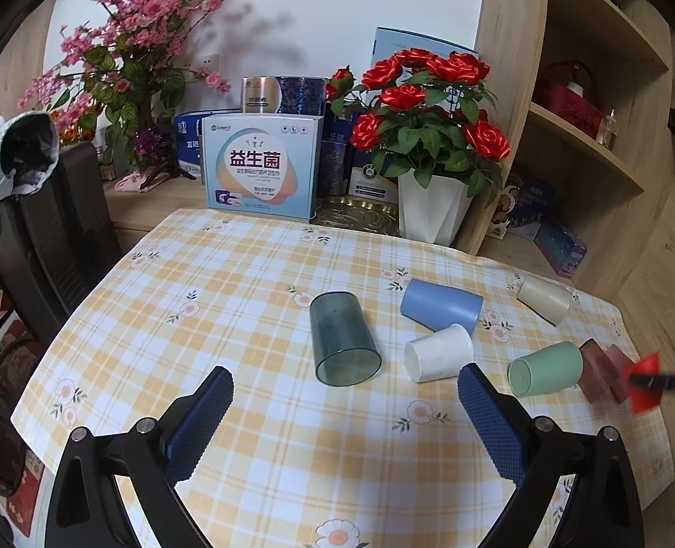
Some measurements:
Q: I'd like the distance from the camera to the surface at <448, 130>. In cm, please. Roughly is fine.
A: About 37 cm.
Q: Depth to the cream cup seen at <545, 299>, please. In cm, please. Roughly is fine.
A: About 41 cm.
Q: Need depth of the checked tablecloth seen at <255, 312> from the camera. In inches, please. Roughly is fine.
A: About 14 in.
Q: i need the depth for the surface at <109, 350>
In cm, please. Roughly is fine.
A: About 27 cm.
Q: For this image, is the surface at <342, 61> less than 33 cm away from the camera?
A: No.
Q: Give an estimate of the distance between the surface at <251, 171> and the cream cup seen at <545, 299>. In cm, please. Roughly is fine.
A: About 66 cm.
